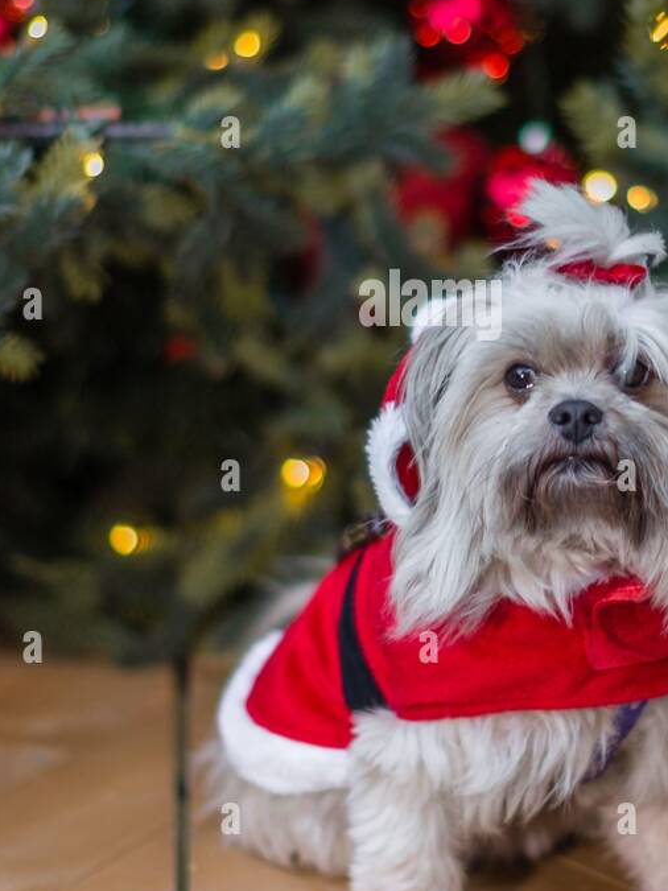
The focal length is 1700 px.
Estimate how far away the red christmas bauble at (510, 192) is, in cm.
232.4
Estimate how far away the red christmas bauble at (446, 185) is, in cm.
240.2
